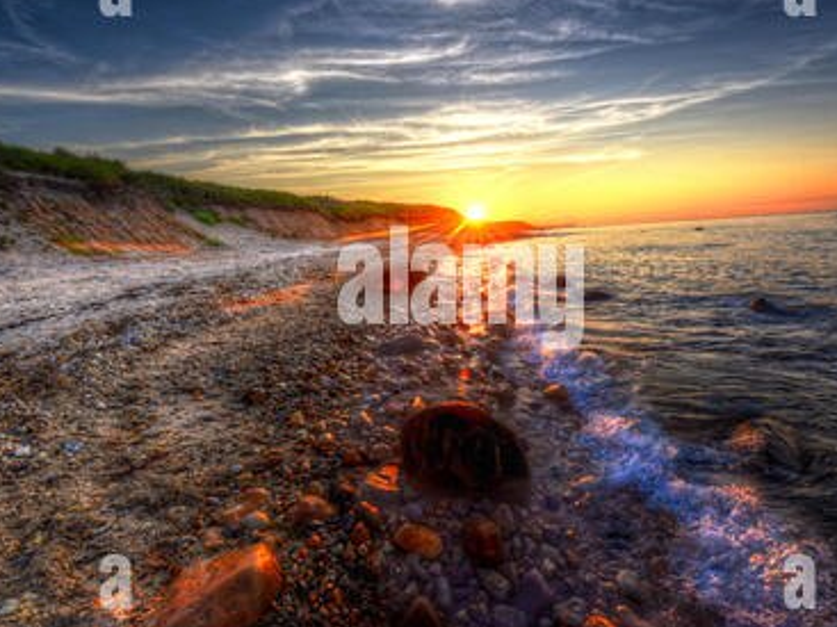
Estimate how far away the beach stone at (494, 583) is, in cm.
271.6
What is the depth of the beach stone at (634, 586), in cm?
282.0
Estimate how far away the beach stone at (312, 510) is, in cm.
301.2
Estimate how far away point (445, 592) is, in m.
2.608
